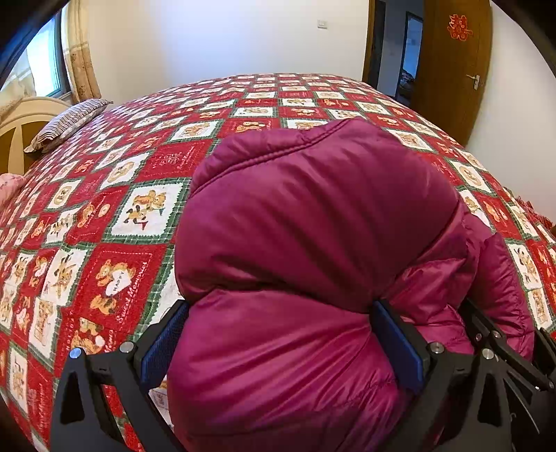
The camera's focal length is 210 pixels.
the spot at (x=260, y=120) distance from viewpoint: 33.8 cm.
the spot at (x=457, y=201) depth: 8.8 cm.
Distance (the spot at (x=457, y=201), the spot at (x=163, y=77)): 227.7 cm.
